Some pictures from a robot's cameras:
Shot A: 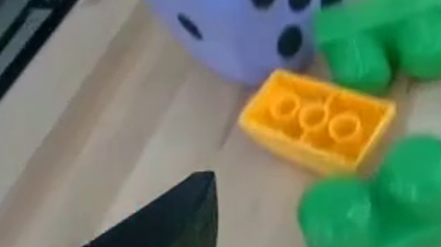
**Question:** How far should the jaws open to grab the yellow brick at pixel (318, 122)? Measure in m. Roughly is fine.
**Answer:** 0.04

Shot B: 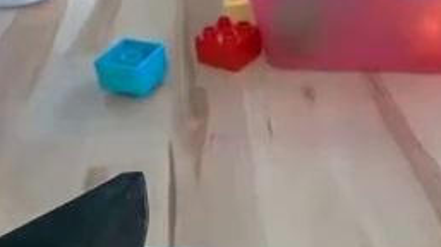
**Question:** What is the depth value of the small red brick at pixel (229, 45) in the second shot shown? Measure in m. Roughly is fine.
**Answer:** 0.36

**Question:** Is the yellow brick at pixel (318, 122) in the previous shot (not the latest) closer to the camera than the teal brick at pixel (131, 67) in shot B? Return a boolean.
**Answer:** true

